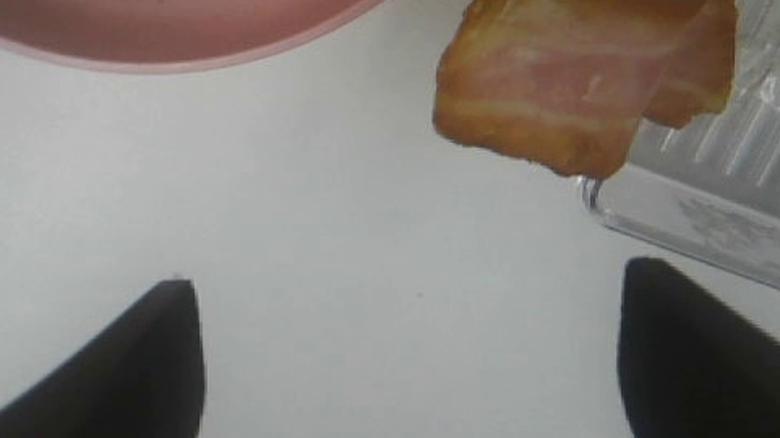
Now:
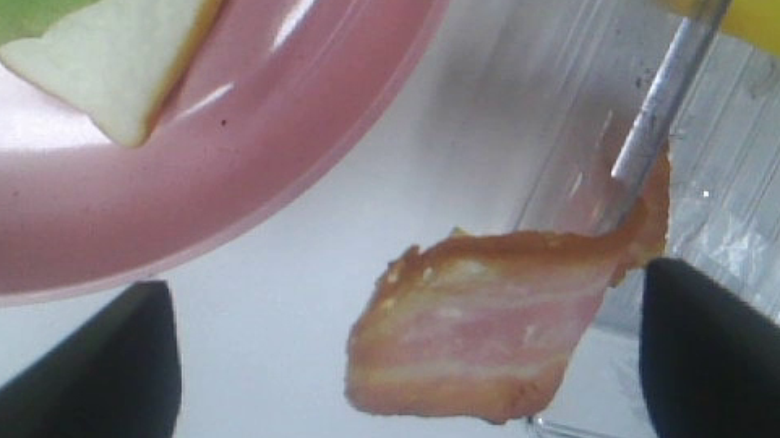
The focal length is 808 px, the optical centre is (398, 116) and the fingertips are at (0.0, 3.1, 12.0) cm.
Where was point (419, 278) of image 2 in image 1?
[500, 9]
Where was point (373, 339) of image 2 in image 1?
[458, 69]
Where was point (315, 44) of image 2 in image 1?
out of view
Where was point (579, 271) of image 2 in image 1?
[641, 27]
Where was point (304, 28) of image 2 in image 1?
out of view
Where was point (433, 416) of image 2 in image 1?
[507, 154]
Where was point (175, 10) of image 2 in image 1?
out of view
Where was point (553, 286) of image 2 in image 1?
[617, 38]
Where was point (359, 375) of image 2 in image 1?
[445, 101]
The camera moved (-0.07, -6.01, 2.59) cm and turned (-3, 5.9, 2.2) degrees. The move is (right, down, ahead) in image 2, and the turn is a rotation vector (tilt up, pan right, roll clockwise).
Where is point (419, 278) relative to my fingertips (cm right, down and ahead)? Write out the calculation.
In image 1: (500, 9)
Lens distortion: small
Without the rotation = (500, 9) rotated by (3, -5.9, -2.2) degrees = (412, -36)
Shift in y = -36 - 278 = -314 px
Pixels from centre = -36 - 116 = -152 px
Depth = (focal length × move down - pixels from centre × move ahead) / shift = (808 × (-6.01) - (-152) × 2.59) / (-314) = (-4856.08 - (-393.68)) / (-314) = -4462.4 / (-314) = 14.2 cm
Right of the camera = (x - centre x) × depth / focal length = (419 - 398) × 14.2 / 808 = 0.4 cm
Down from the camera = (y - centre y) × depth / focal length = (278 - 116) × 14.2 / 808 = 2.8 cm
From the fingertips = (right, down, depth) - fingertips = (0.4, 2.8, 14.2) - (0.0, 3.1, 12.0) = (0.4, -0.3, 2.2) cm
Is that point where the fingertips would close? no
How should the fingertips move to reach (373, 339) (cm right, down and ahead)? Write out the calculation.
In image 1: (458, 69)
Lens distortion: small
Without the rotation = (458, 69) rotated by (3, -5.9, -2.2) degrees = (372, 26)
Shift in y = 26 - 339 = -313 px
Pixels from centre = 26 - 116 = -90 px
Depth = (focal length × move down - pixels from centre × move ahead) / shift = (808 × (-6.01) - (-90) × 2.59) / (-313) = (-4856.08 - (-233.1)) / (-313) = -4622.98 / (-313) = 14.8 cm
Right of the camera = (x - centre x) × depth / focal length = (373 - 398) × 14.8 / 808 = -0.5 cm
Down from the camera = (y - centre y) × depth / focal length = (339 - 116) × 14.8 / 808 = 4.1 cm
From the fingertips = (right, down, depth) - fingertips = (-0.5, 4.1, 14.8) - (0.0, 3.1, 12.0) = (-0.5, 1.0, 2.8) cm
Is that point where the fingertips would close? no
